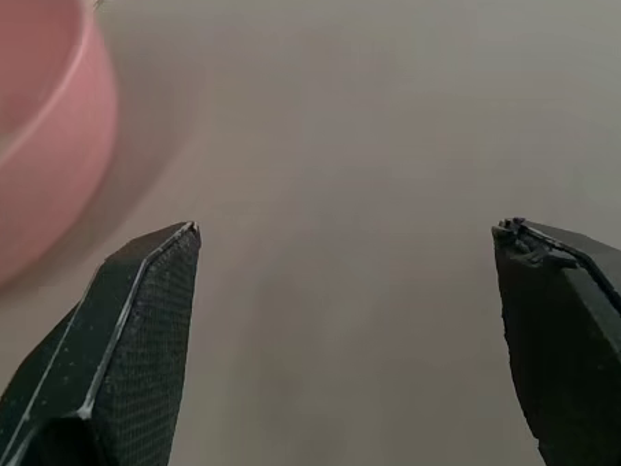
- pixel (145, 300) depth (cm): 7.2
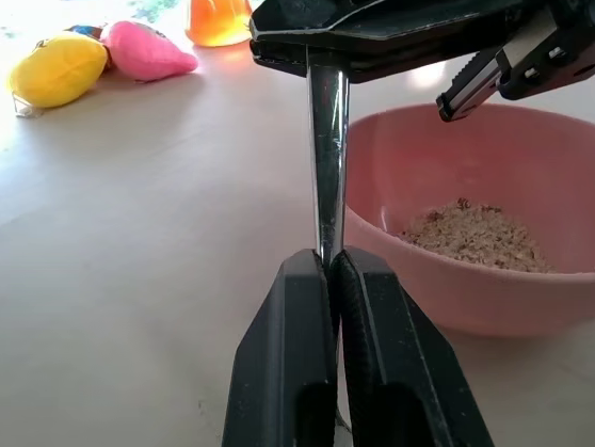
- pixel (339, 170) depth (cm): 10.4
